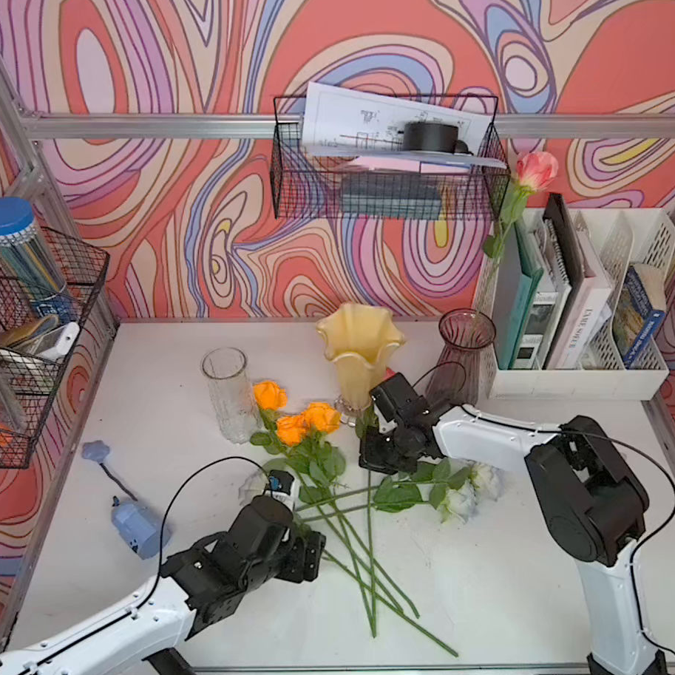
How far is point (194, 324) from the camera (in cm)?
124.4
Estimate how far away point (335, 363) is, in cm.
88.1
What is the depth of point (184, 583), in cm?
58.7
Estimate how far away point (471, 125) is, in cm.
88.2
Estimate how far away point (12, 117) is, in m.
0.88
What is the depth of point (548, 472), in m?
0.55
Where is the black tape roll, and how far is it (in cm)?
(438, 137), 83.7 cm
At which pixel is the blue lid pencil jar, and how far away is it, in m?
(14, 223), 0.703 m
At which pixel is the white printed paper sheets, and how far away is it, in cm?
(335, 119), 86.9 cm
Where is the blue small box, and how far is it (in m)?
(636, 322), 1.030 m
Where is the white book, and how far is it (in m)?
(592, 300), 0.916 m
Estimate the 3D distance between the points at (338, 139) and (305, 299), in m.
0.42
